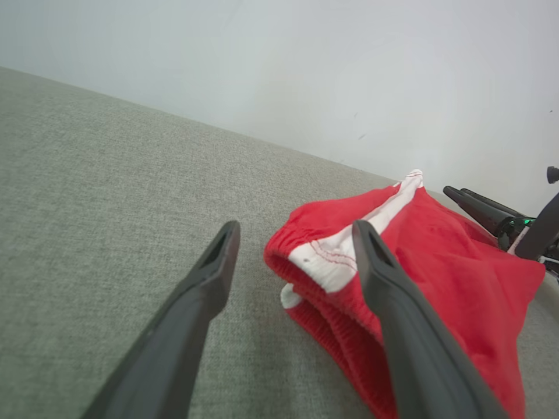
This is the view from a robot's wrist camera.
[INFO] depth reading for the surface at <9, 148>: 15.7 centimeters
[INFO] the pale wall located at <328, 70> range from camera: 44.0 centimeters
[INFO] farther target (the surface at <134, 195>, the surface at <191, 355>): The surface at <134, 195>
[INFO] estimated depth of the surface at <246, 356>: 11.5 centimeters
[INFO] the surface at <258, 14> depth value: 38.6 centimeters
[INFO] which nearer the surface at <276, 88> vs the surface at <252, 383>: The surface at <252, 383>
[INFO] direct distance the pale wall located at <328, 70>–the surface at <9, 148>: 40.7 centimeters
